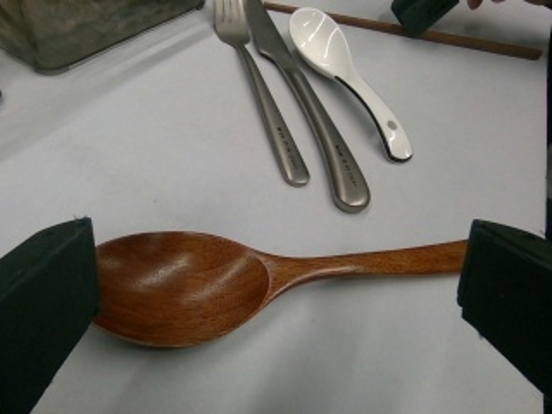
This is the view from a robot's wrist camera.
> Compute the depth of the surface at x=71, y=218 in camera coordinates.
5.6 inches
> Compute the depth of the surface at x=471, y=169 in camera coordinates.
8.8 inches
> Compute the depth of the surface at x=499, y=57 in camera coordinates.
13.5 inches
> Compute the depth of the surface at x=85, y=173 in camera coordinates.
6.3 inches
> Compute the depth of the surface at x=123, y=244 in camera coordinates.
4.9 inches
